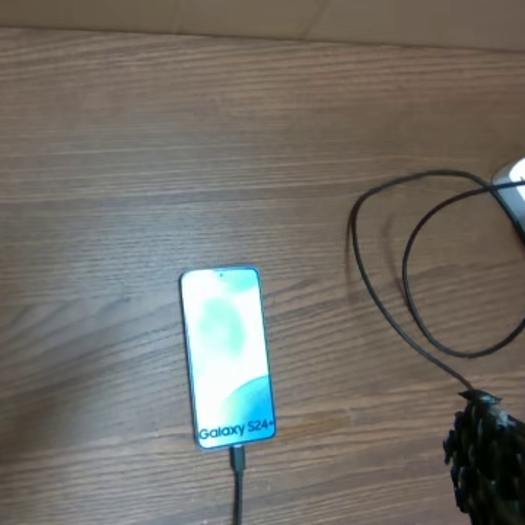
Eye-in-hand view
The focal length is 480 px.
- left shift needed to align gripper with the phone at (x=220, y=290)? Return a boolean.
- false
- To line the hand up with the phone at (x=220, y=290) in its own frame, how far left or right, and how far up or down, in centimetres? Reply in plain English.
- To center the phone at (x=220, y=290) on the tool axis, the gripper moves 2.4 centimeters to the right and 14.3 centimeters down.
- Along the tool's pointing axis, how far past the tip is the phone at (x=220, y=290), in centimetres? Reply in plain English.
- To be level with the phone at (x=220, y=290), the gripper must still advance 31.0 centimeters.
